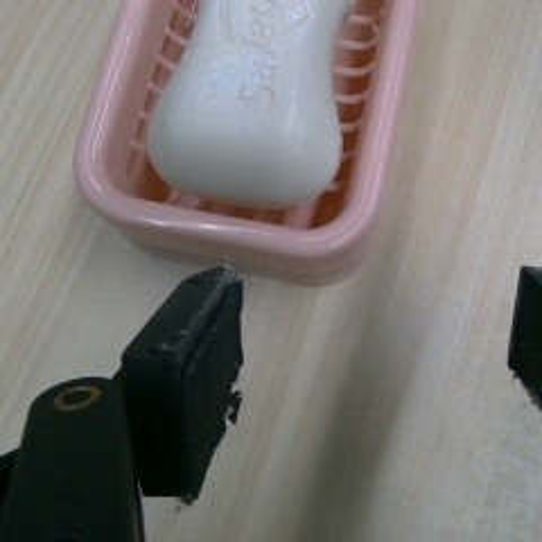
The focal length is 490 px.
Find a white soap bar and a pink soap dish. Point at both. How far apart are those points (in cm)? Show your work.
White soap bar: pixel (242, 129), depth ≈ 11.9 cm
Pink soap dish: pixel (299, 242), depth ≈ 12.7 cm
Offset across the image ≈ 3.0 cm
Depth offset = 12.7 - 11.9 = 0.8 cm
Straight-line distance = √(offset across the image² + depth offset²) = √(3.0² + 0.8²) = 3.1 cm
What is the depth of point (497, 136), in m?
0.170
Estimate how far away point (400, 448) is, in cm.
14.8
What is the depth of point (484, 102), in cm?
17.2
